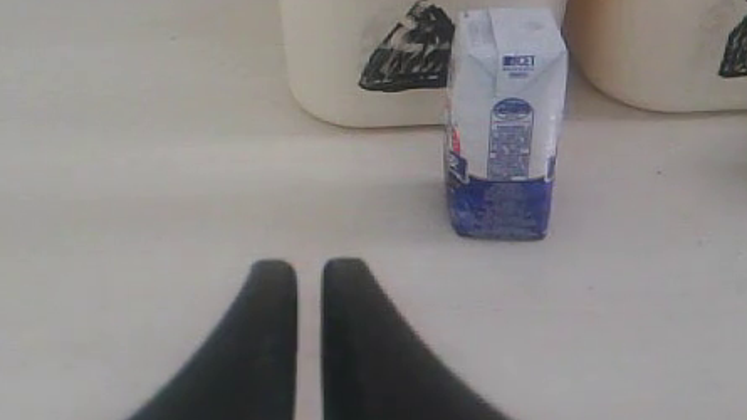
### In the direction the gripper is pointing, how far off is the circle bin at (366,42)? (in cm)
About 33 centimeters.

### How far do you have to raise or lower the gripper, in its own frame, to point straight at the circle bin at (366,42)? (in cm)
Down by 4 centimeters.

